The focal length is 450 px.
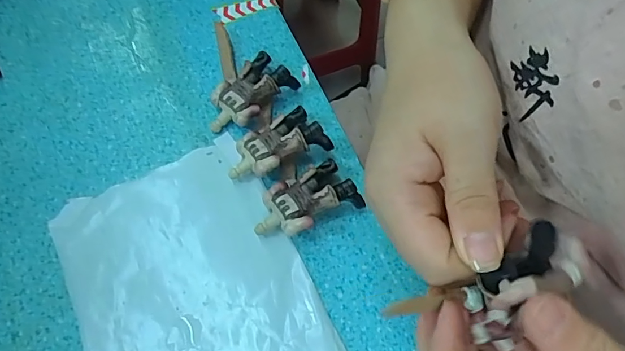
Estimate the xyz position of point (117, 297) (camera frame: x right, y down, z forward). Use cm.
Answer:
(-10.3, 6.5, 23.9)

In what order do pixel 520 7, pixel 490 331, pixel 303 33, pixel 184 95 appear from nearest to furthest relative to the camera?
pixel 490 331, pixel 520 7, pixel 184 95, pixel 303 33

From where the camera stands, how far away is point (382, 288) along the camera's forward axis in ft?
0.830

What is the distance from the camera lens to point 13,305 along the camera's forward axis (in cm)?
23.6

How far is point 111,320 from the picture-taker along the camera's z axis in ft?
0.770

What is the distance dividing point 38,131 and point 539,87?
28.3cm

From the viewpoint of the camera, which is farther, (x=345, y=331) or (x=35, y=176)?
(x=35, y=176)

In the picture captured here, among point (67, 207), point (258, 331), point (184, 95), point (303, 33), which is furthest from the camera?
point (303, 33)

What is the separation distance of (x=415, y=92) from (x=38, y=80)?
0.248 metres

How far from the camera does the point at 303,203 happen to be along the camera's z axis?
251mm

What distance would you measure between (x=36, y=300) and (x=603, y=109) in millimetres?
281

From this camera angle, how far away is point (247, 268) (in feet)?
0.825

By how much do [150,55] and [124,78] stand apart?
0.081 ft

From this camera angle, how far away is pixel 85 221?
25.6 centimetres

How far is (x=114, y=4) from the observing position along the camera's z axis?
1.067ft

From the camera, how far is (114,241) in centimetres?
25.1

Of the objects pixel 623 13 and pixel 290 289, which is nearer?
pixel 623 13

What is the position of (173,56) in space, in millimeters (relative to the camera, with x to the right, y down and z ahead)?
(-96, -82, 310)

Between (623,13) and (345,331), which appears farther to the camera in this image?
(345,331)

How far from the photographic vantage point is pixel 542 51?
7.51 inches

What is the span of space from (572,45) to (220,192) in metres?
0.194

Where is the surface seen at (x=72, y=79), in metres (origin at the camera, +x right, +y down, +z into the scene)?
(-0.158, -0.063, 0.297)

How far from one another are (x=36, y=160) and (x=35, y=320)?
0.096 m
